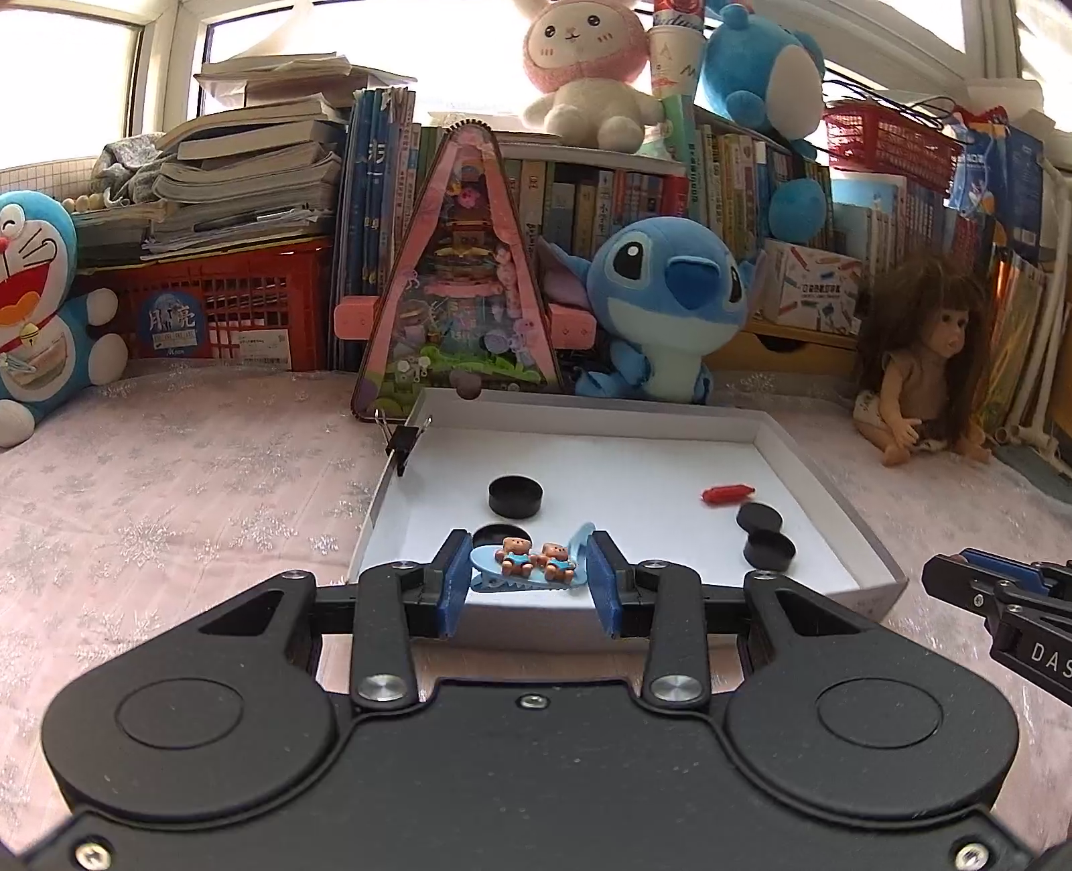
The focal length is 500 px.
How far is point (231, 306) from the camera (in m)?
0.439
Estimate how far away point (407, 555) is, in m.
0.258
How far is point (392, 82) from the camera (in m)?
0.442
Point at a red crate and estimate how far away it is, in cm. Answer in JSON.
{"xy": [869, 137], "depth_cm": 46.2}
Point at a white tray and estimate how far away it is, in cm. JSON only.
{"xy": [627, 467], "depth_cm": 37.2}
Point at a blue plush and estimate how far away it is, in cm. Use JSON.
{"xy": [664, 285], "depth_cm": 38.1}
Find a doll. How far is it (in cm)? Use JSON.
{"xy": [924, 333], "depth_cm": 42.0}
